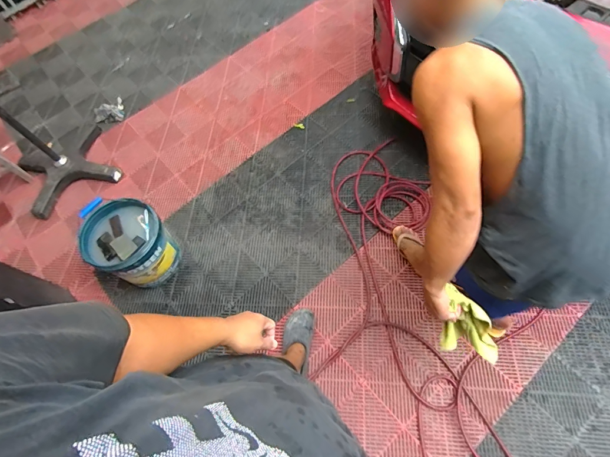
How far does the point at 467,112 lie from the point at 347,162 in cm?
121.5

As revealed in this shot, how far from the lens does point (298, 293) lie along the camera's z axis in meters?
1.499

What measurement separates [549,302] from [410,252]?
780 millimetres

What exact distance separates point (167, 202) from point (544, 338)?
1.855 meters

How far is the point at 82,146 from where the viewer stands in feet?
6.841

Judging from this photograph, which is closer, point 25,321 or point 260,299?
point 25,321

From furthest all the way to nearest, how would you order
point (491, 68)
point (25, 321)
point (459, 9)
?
point (459, 9)
point (491, 68)
point (25, 321)

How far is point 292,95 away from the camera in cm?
212.7

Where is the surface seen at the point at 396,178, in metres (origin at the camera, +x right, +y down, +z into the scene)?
(0.461, -0.250, 1.716)

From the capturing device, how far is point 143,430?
8.91 inches

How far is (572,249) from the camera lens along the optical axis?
24.71 inches

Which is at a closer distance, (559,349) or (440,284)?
(440,284)

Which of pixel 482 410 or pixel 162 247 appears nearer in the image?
pixel 482 410

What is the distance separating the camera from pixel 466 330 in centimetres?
84.7

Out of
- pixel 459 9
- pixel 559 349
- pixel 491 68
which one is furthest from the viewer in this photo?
pixel 559 349

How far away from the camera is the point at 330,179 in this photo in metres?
1.748

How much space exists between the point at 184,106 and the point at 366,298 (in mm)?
1636

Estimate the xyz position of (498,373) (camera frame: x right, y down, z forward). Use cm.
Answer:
(71.6, 53.8, 126.3)

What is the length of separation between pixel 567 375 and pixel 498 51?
1259 mm

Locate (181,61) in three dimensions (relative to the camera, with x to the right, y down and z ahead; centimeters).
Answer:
(-86.0, -116.4, 237.7)

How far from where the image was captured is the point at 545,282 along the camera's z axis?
2.304 ft

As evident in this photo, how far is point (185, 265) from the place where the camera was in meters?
1.624

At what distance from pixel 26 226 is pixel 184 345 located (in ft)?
6.730
